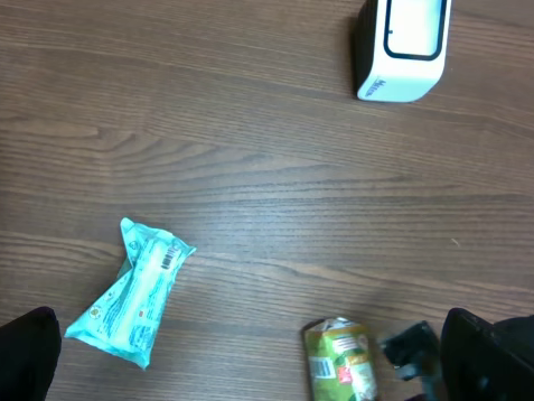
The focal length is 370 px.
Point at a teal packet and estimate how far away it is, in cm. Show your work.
Location: (116, 326)
Endpoints: (106, 351), (156, 228)
Span in the image = √((156 - 106)² + (351 - 228)²) = 133 px
Real span ≈ 12.3 cm
Distance = focal length × real span / span in the image = 370 × 12.3 / 133 = 34.2 cm
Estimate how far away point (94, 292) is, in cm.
36.8
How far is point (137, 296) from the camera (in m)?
0.342
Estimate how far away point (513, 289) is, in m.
0.449
